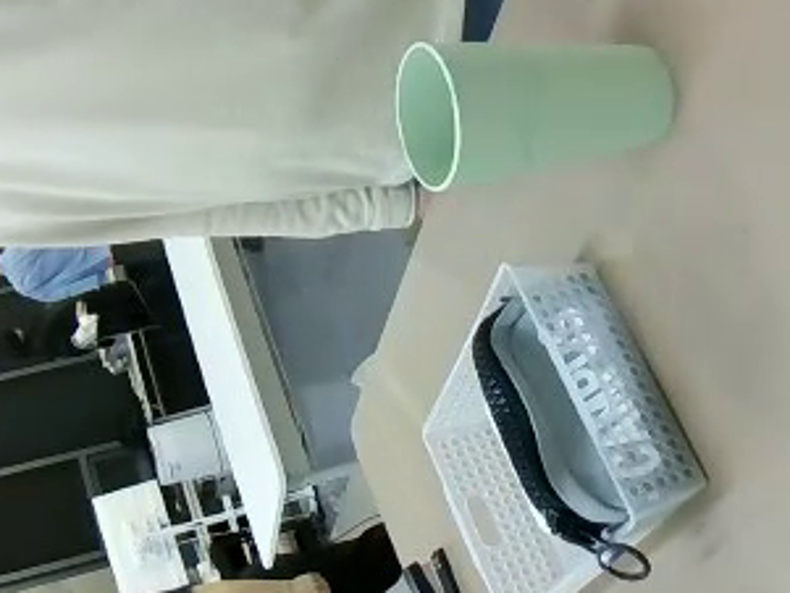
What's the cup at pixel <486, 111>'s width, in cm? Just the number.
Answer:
6.6
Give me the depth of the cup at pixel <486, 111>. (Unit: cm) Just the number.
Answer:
47.0
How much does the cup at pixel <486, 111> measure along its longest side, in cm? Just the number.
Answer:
16.1
